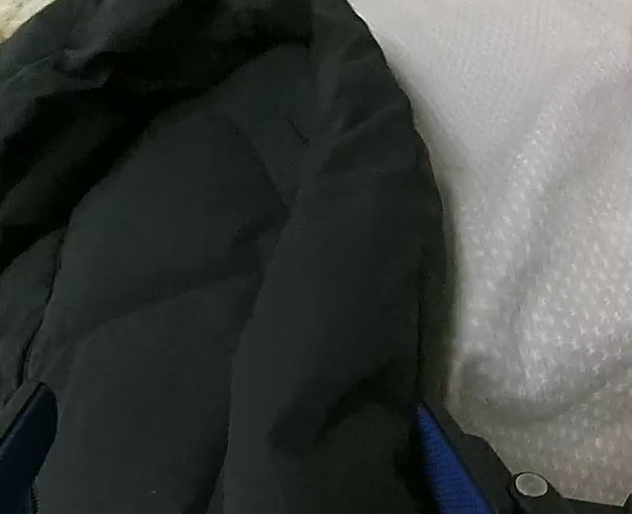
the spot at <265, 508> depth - 10.8 cm
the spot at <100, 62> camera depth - 30.4 cm
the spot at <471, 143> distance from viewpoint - 22.5 cm
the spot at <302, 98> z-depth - 26.3 cm
